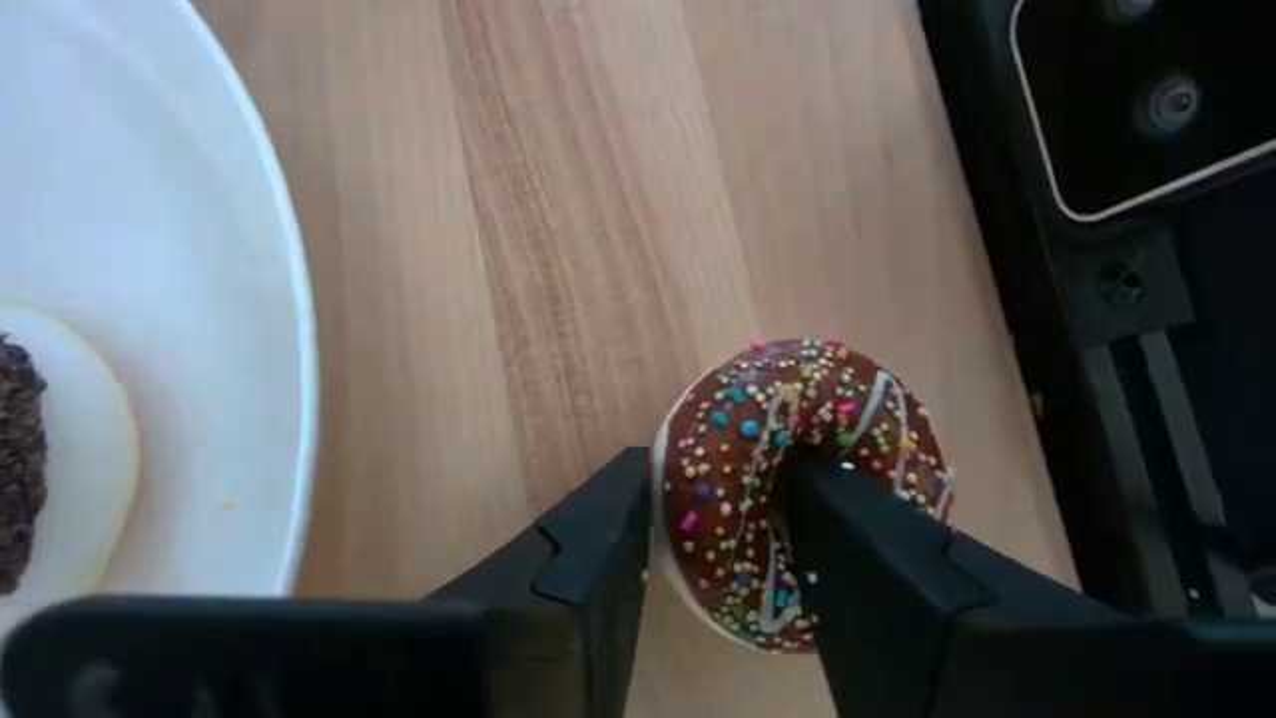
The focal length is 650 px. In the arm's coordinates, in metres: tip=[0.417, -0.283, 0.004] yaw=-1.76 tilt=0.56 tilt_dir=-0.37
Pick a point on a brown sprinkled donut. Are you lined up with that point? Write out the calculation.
Brown sprinkled donut: pixel (800, 389)
Where the gripper would land: (703, 478)
Gap right in the picture ≈ 0.014 m
Gap up in the picture ≈ 0.014 m
Picture right, in the arm's axes = (cos(yaw), sin(yaw)) = (cos(-1.76), sin(-1.76)) = (-0.188, -0.982)
Picture up, in the arm's axes = (-sin(yaw), cos(yaw)) = (0.982, -0.188)
Move = gap right * picture right + gap up * picture up = 0.014 * (-0.188, -0.982) + 0.014 * (0.982, -0.188) = (0.011, -0.016) m
Target = tip + move = (0.417, -0.283) + (0.011, -0.016) = (0.428, -0.299) m
Length of the move = sqrt(0.011^2 + (-0.016)^2) = 0.019 m
Lined up (within 0.02 m)? 0.019 < 0.02, so yes
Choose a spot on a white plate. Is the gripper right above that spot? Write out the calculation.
White plate: pixel (148, 222)
Where the gripper would land: (703, 478)
Gap right in the picture ≈ -0.089 m
Gap up in the picture ≈ 0.039 m
Picture right, in the arm's axes = (cos(yaw), sin(yaw)) = (cos(-1.76), sin(-1.76)) = (-0.188, -0.982)
Picture up, in the arm's axes = (-sin(yaw), cos(yaw)) = (0.982, -0.188)
Move = gap right * picture right + gap up * picture up = -0.089 * (-0.188, -0.982) + 0.039 * (0.982, -0.188) = (0.055, 0.080) m
Target = tip + move = (0.417, -0.283) + (0.055, 0.080) = (0.472, -0.203) m
Length of the move = sqrt(0.055^2 + 0.080^2) = 0.097 m
Lined up (within 0.02 m)? 0.097 >= 0.02, so no
